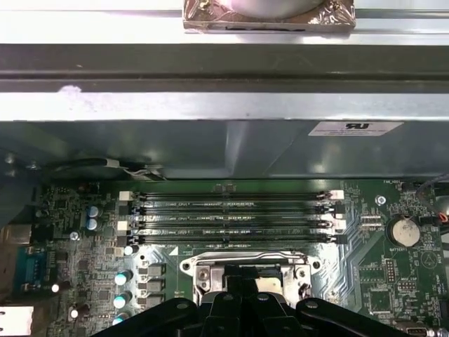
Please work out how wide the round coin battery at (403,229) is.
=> The estimated width of the round coin battery at (403,229) is 24 mm.
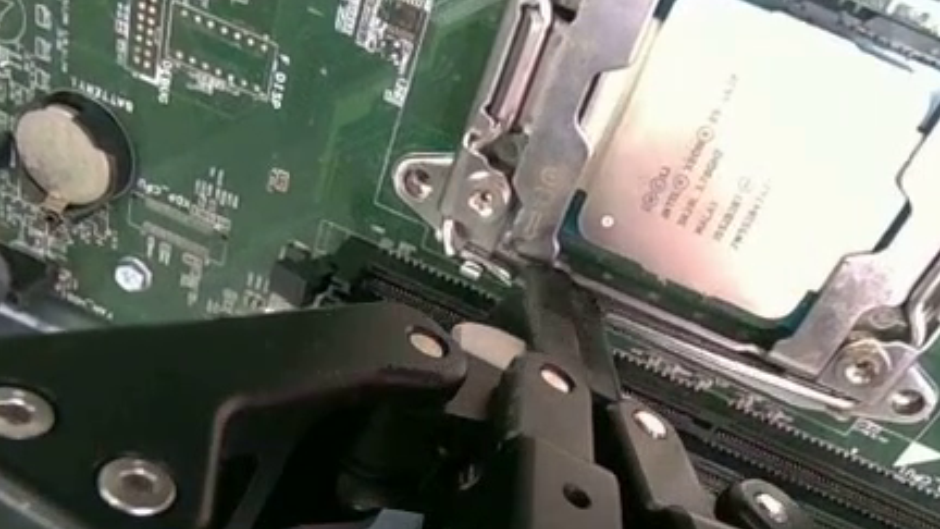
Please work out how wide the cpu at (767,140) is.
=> The estimated width of the cpu at (767,140) is 45 mm.
